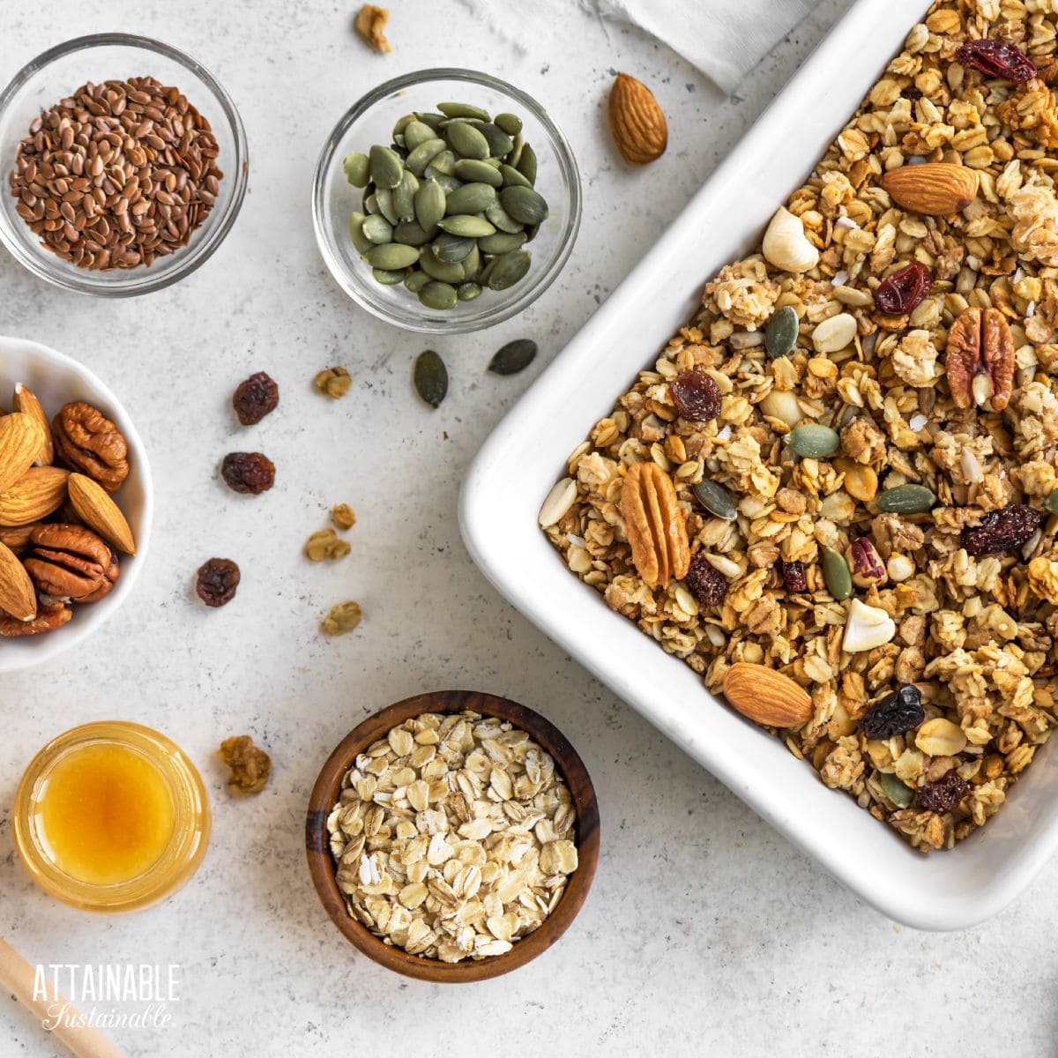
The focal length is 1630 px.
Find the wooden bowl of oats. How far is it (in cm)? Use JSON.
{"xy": [454, 835], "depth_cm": 41.7}
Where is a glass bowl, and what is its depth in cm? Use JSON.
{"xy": [380, 130], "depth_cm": 42.9}
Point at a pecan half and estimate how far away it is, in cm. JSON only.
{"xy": [654, 525], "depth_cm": 39.4}
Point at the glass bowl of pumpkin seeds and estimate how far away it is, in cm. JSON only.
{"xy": [445, 200], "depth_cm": 41.5}
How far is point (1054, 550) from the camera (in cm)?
39.1
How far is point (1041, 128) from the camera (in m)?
0.395
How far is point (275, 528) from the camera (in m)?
0.438
